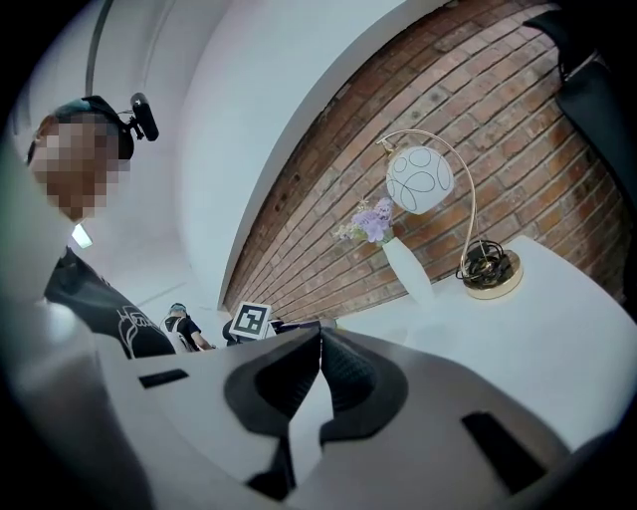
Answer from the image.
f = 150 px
Of point (343,187) and point (235,263), the lower depth value goes to point (343,187).
The distance from point (343,187) to point (419,258) is 348 mm.
Measured point to point, point (235,263) and point (390,227) are 1174 mm apart.
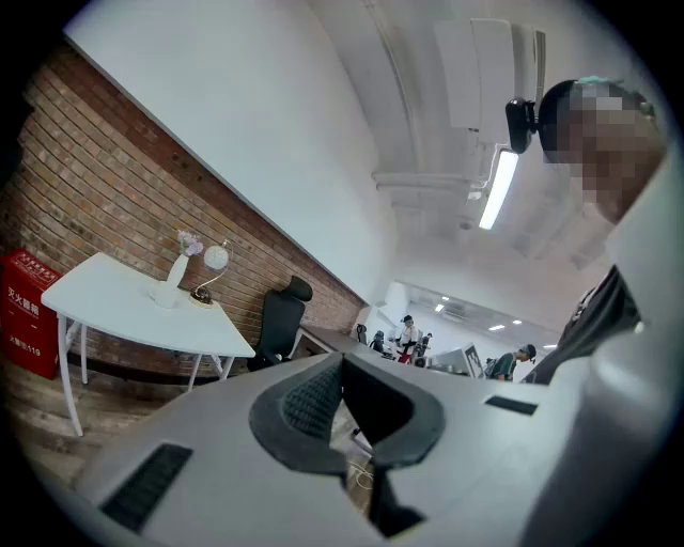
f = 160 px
Of point (428,173) and point (479,285), the lower depth value goes to point (428,173).
The distance from point (465,334) to point (421,258) is 3819 mm.
Measured point to point, point (479,285) and point (387,288) are 1758 mm apart.
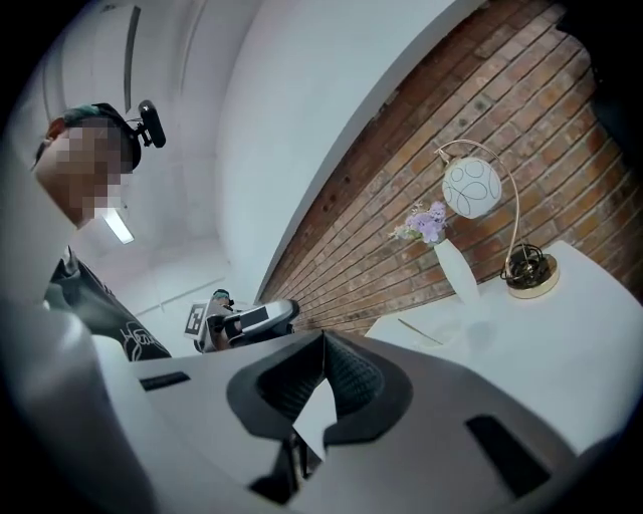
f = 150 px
Of point (275,269) and point (347,348), the lower depth value goes to point (347,348).
The distance from point (275,269) to point (362,249) is 1077 mm.
Measured point to point, point (217,216) and point (329,394) are 3062 mm apart.
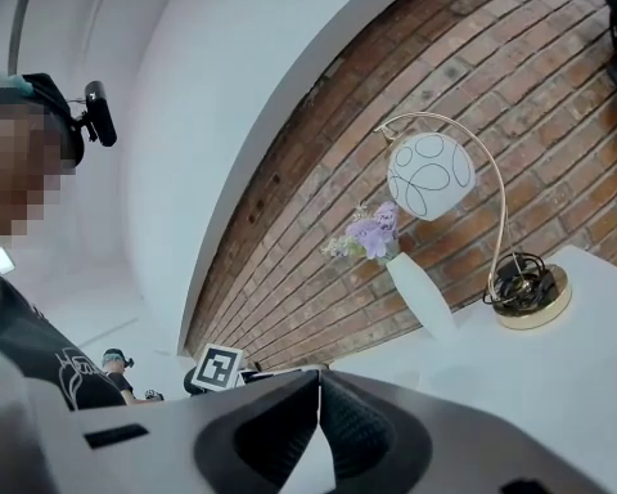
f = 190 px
Of point (478,242) and point (292,326), the lower depth value goes to point (478,242).
The distance from point (305,260) to point (292,326) is 307 mm.
Measured point to point, point (478,242) and point (293,191) are 521 mm apart.
